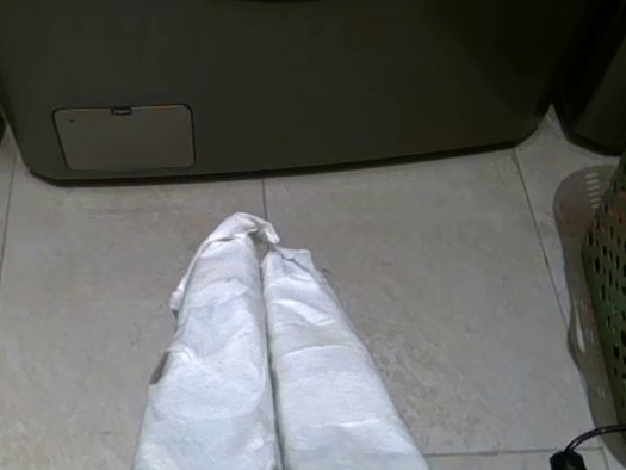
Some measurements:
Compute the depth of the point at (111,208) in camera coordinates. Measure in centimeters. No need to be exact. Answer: 101
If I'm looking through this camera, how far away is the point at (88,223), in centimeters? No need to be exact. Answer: 99
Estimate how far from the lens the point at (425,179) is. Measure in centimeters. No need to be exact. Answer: 109
